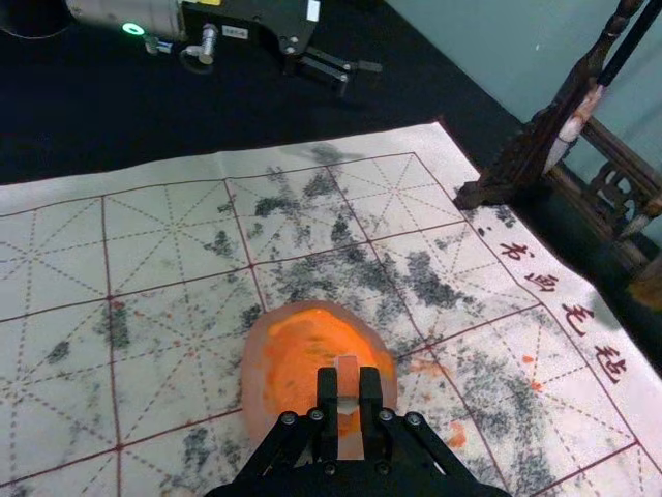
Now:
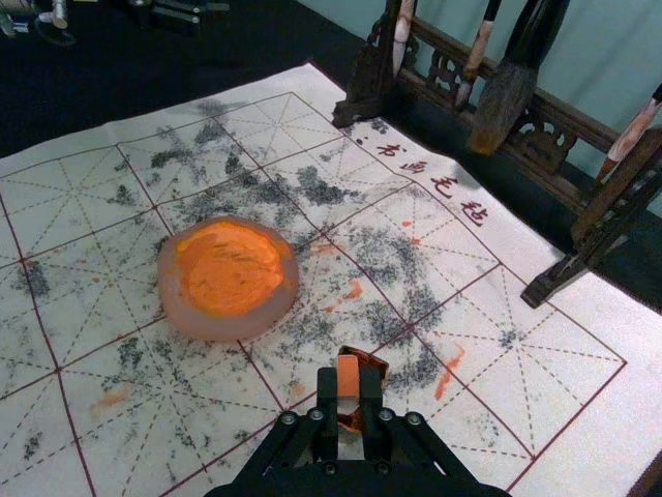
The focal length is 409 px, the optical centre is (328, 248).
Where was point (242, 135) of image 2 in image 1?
[355, 195]
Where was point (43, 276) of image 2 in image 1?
[126, 325]
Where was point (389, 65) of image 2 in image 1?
[539, 158]
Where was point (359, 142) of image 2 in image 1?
[481, 232]
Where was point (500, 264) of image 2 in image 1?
[636, 443]
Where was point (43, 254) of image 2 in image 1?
[131, 295]
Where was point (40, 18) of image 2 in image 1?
[188, 50]
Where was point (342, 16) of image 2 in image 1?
[480, 72]
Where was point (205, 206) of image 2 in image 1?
[303, 277]
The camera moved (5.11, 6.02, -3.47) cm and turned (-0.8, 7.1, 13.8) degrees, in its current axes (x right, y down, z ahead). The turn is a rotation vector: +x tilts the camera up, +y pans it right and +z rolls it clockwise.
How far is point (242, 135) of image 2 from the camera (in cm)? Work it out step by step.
Match in image 1: (355, 195)
Lens distortion: small
With the camera's turn undone = (355, 195) rotated by (0.8, -7.1, -13.8) degrees = (291, 190)
Shift in y = 190 − 135 = 55 px
Pixels from centre = 190 − 248 = -58 px
Depth = (focal length × move down − pixels from centre × move ahead) ÷ shift = (409 × 6.02 − (-58) × (-3.47)) ÷ 55 = (2462.18 − 201.26) ÷ 55 = 2260.92 ÷ 55 = 41.1 cm
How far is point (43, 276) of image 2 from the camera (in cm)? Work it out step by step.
Match in image 1: (126, 325)
Lens distortion: small
With the camera's turn undone = (126, 325) rotated by (0.8, -7.1, -13.8) degrees = (86, 380)
Shift in y = 380 − 276 = 104 px
Pixels from centre = 380 − 248 = 132 px
Depth = (focal length × move down − pixels from centre × move ahead) ÷ shift = (409 × 6.02 − 132 × (-3.47)) ÷ 104 = (2462.18 − (-458.04)) ÷ 104 = 2920.22 ÷ 104 = 28.1 cm
